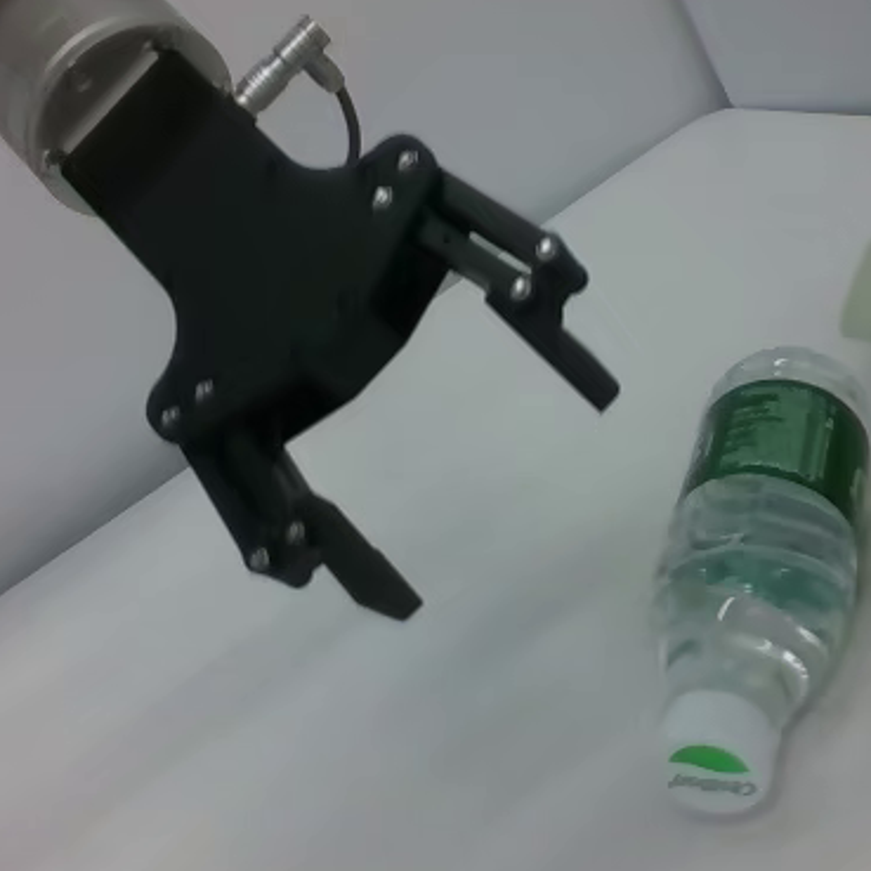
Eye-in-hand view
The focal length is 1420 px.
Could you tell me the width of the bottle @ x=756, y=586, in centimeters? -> It's about 5.8 centimeters across.
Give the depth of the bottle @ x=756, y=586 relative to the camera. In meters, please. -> I'd say 0.408 meters.
